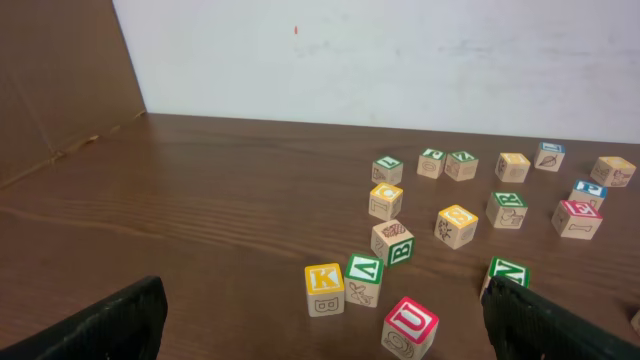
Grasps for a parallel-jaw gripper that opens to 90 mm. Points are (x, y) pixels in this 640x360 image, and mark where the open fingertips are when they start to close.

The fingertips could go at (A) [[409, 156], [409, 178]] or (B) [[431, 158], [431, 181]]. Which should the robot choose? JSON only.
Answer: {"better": "B", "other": "slips"}

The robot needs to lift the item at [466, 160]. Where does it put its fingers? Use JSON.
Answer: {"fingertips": [[413, 170], [479, 173]]}

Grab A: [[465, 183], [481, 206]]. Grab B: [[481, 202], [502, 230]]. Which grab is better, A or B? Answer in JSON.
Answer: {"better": "B", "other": "finger_hits_object"}

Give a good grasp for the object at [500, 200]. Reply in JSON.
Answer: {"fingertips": [[480, 214], [527, 217]]}

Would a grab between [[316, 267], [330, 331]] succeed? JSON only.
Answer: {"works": true}

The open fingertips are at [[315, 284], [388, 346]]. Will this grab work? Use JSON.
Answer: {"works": false, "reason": "finger_hits_object"}

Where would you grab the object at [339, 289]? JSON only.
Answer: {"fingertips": [[291, 272], [348, 334]]}

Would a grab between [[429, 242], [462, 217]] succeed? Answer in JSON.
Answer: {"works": true}

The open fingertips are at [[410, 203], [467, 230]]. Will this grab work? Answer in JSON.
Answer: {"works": false, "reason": "finger_hits_object"}

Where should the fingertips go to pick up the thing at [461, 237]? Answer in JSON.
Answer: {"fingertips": [[421, 220], [483, 253]]}

